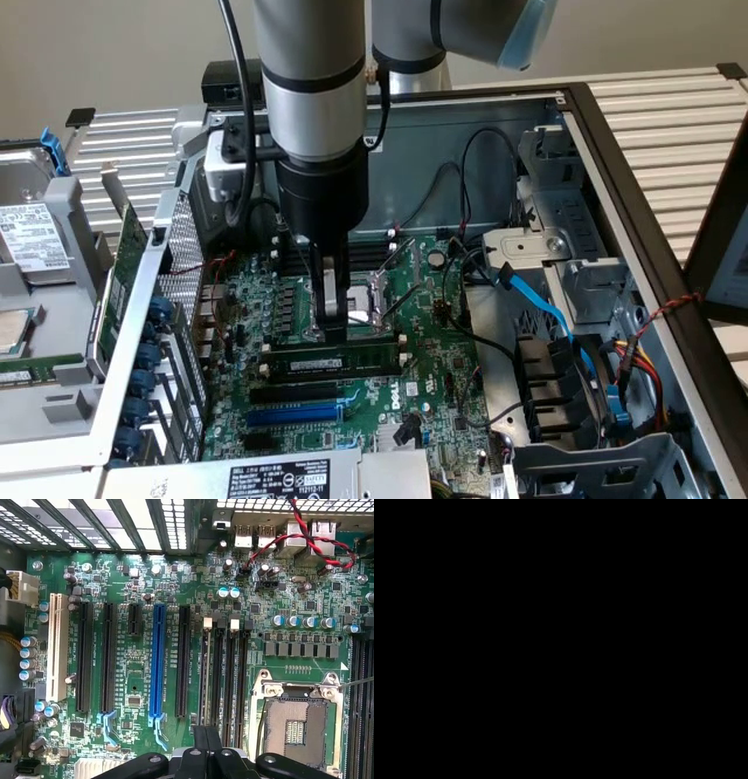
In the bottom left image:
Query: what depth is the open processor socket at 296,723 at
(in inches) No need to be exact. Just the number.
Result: 8
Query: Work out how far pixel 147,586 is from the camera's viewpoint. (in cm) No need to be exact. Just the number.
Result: 21
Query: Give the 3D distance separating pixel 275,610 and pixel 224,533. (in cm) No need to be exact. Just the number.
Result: 8
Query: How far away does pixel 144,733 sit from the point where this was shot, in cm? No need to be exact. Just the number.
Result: 20
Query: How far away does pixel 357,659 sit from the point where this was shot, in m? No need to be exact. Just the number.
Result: 0.20
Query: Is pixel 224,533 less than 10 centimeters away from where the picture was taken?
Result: no
